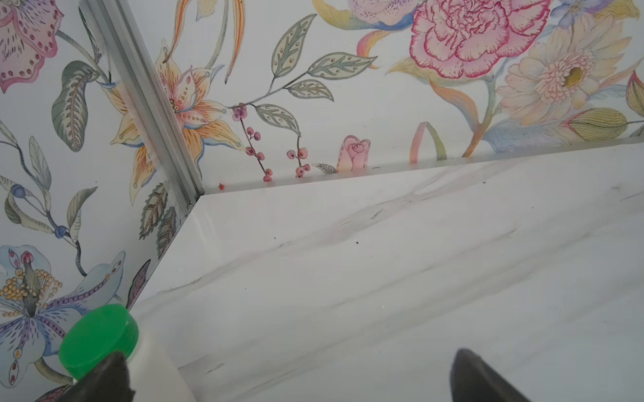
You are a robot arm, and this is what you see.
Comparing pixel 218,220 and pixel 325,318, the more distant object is pixel 218,220.
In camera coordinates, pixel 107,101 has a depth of 39.8 centimetres.
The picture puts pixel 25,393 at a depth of 28.7 centimetres.
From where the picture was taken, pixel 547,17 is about 40.3 centimetres away.
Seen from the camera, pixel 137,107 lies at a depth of 44.6 centimetres.
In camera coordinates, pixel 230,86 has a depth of 45.9 centimetres.
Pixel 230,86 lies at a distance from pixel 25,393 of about 39.1 centimetres.
